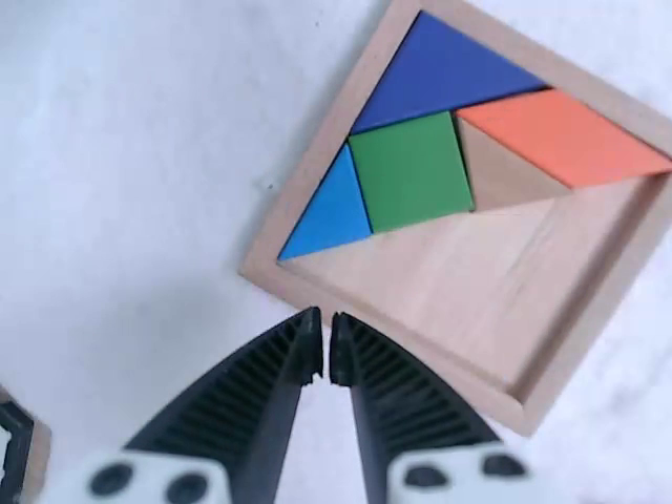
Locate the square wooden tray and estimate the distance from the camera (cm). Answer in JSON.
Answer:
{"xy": [588, 305], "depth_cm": 18.1}

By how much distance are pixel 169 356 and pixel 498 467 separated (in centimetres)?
14.4

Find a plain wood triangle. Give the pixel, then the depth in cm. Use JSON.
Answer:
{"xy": [506, 176], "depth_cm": 17.4}

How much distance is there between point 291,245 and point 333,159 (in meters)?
0.04

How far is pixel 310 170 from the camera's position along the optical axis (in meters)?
0.18

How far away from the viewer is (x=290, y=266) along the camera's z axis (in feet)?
0.60

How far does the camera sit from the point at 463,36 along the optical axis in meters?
0.17

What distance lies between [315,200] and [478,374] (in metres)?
0.09

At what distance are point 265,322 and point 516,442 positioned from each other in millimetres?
108

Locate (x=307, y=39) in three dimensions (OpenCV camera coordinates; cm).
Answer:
(-0.9, -7.9, 18.5)

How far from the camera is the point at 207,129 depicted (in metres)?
0.19

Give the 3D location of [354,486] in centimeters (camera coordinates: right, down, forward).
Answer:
(1.0, 9.6, 19.0)

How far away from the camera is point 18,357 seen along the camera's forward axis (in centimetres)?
19.1

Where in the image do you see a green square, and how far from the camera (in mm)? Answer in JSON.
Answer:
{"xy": [410, 171], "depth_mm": 176}

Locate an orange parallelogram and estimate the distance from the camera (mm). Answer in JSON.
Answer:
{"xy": [562, 135], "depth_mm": 170}

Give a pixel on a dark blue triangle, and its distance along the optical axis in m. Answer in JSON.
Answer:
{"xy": [446, 68], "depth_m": 0.173}

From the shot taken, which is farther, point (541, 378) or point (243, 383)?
point (541, 378)

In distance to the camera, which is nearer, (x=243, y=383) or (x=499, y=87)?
(x=243, y=383)

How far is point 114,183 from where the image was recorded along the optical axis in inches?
7.39

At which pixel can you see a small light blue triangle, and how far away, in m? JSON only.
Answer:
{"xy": [334, 210], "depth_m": 0.179}

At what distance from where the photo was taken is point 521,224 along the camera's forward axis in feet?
0.59

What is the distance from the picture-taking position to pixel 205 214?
0.613 feet
